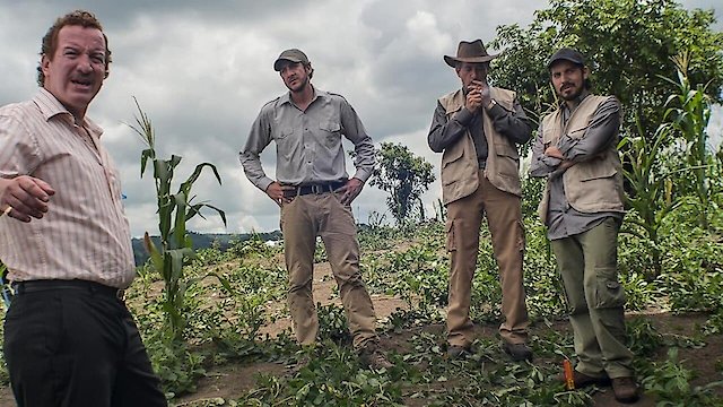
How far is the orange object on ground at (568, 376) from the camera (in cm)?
332.4
